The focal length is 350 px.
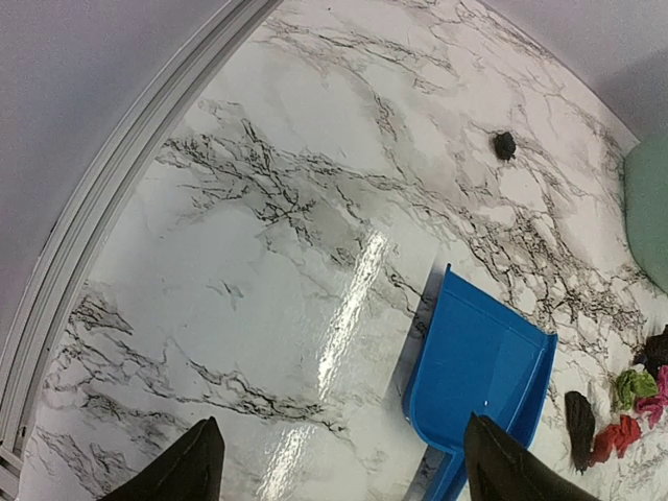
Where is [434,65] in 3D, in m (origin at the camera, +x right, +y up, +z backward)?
(0.086, 0.176, -0.283)

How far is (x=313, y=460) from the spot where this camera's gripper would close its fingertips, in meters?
0.123

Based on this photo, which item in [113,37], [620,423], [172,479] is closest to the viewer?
[172,479]

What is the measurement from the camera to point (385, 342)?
0.219 metres

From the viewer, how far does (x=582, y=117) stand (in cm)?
34.0

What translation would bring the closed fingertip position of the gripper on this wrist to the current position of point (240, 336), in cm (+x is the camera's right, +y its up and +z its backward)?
(-5.9, 0.7, -10.4)

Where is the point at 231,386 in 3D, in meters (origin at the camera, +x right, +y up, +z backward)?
(-0.064, -0.075, -0.189)

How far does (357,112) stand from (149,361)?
0.725 feet

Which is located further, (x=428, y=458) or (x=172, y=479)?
(x=428, y=458)

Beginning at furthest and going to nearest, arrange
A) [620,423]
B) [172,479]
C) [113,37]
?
[620,423], [113,37], [172,479]

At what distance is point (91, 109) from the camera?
0.177m

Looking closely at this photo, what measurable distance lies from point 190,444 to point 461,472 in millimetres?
193

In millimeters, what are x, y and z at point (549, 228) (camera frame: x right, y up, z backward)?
(188, 27, -279)

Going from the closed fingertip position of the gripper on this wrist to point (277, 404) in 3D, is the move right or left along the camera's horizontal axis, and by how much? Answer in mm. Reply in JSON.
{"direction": "left", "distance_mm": 38}

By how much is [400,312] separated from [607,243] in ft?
0.871

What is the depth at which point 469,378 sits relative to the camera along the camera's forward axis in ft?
0.741

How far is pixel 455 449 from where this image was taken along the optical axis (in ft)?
0.654

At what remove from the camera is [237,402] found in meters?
0.188

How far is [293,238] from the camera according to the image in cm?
21.7

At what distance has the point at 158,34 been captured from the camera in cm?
20.5

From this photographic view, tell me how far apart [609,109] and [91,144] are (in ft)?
1.953

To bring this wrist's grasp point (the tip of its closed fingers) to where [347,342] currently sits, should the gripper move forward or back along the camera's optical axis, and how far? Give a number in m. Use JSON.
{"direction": "forward", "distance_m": 0.120}

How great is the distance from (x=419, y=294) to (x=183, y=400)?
0.164 m

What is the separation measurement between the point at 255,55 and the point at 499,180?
22.3 centimetres

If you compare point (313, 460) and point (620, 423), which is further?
point (620, 423)

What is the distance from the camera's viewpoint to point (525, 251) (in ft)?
0.869

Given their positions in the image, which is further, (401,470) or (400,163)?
(400,163)
